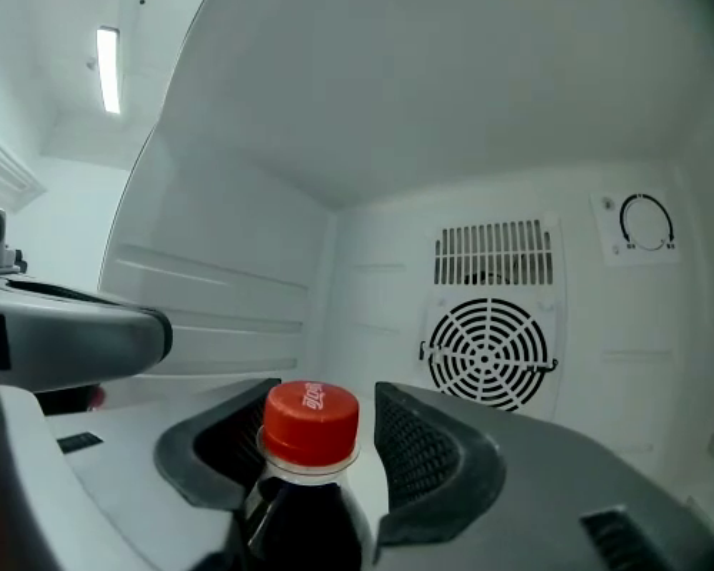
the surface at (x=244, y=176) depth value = 17 centimeters.
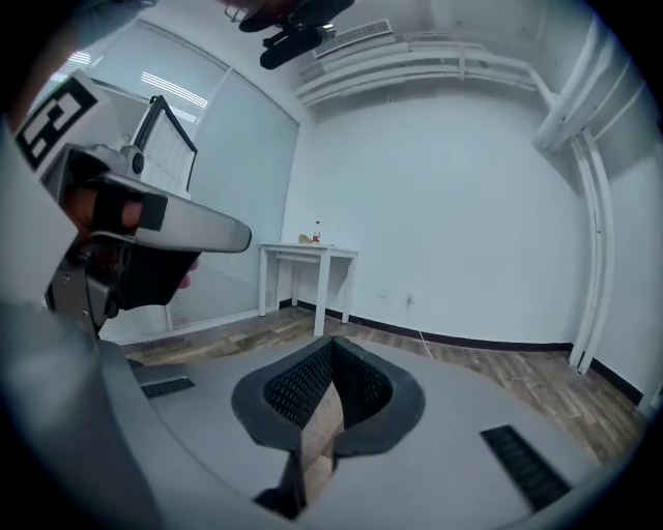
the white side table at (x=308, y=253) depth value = 117 centimeters.
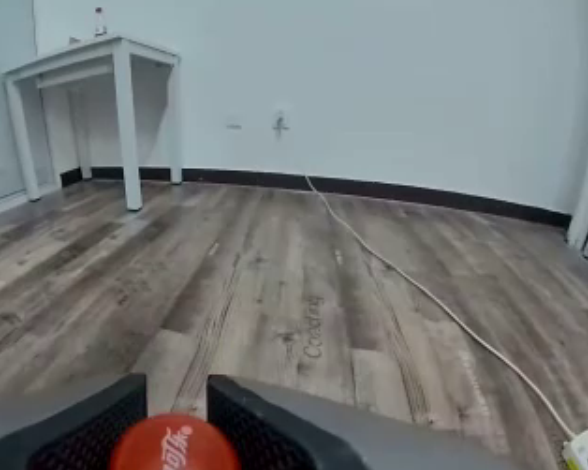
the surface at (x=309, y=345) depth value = 58 centimeters.
